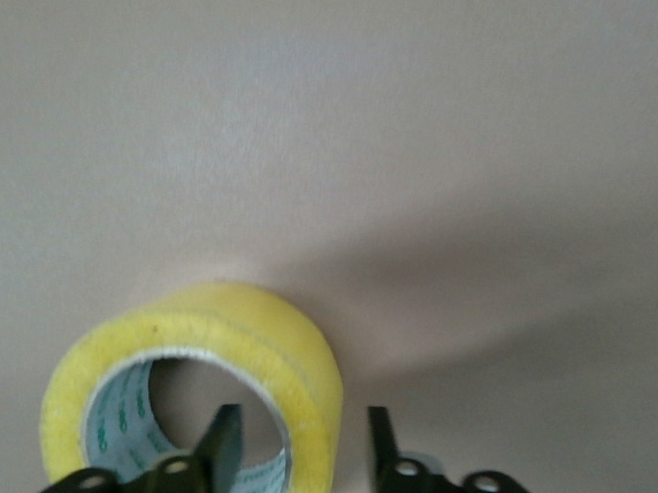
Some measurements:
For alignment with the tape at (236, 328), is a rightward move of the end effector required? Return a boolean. False
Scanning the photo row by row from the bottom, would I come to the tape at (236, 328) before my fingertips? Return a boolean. False
